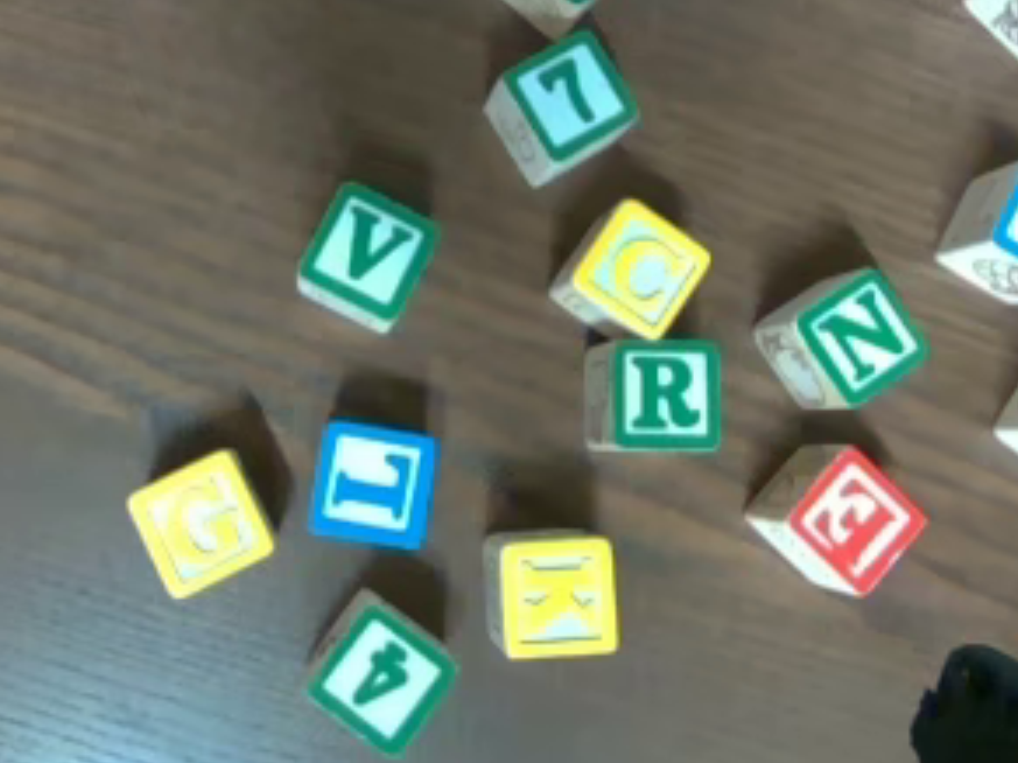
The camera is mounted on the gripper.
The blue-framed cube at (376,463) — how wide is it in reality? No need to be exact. about 3 centimeters
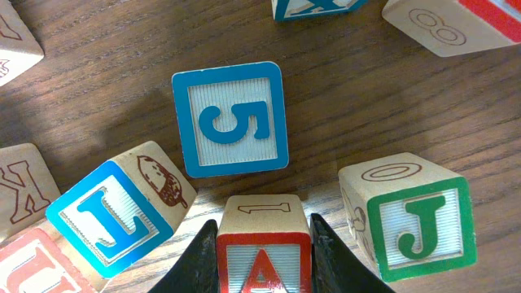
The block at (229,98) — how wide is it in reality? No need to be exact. about 3 centimeters
